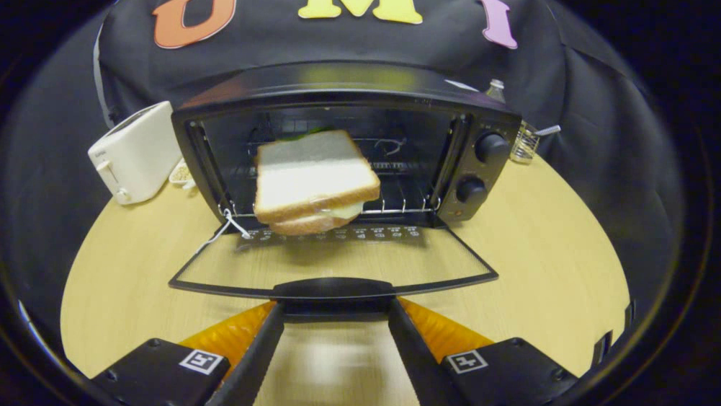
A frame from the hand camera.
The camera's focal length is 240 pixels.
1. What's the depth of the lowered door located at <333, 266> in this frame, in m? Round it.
That's 0.25 m.
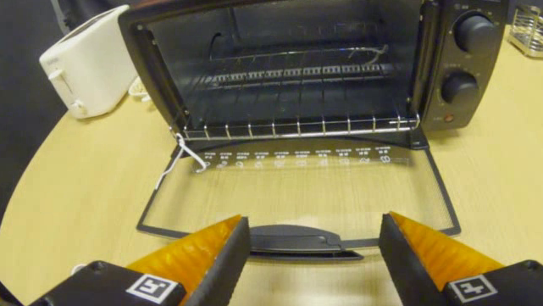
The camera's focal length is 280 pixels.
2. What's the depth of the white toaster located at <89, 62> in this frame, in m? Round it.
That's 0.36 m.
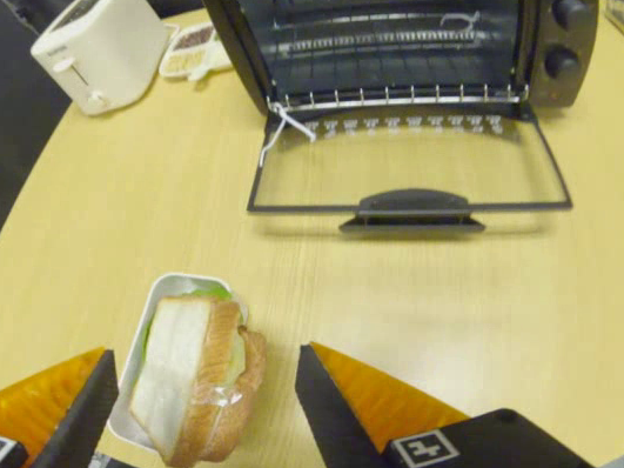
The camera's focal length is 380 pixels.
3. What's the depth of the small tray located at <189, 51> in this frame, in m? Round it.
That's 0.50 m.
